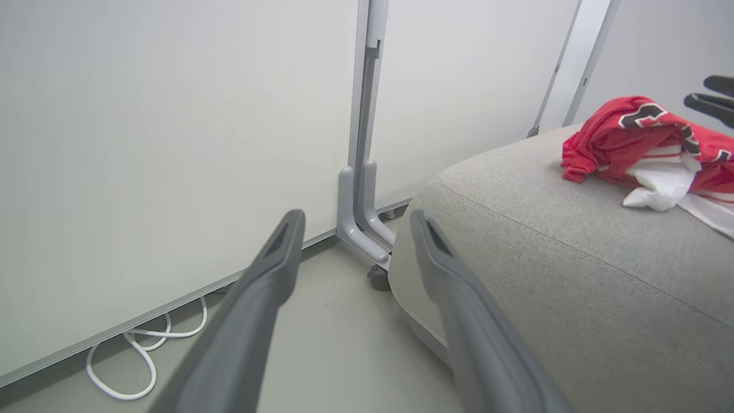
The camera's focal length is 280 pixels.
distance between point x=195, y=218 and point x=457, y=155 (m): 0.840
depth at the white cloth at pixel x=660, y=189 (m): 0.294
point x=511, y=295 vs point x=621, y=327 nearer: point x=621, y=327
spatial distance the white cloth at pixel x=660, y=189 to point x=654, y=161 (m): 0.039
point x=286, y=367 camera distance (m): 0.482
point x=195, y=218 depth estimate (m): 0.461
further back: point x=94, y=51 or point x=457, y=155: point x=457, y=155
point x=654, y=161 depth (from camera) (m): 0.312
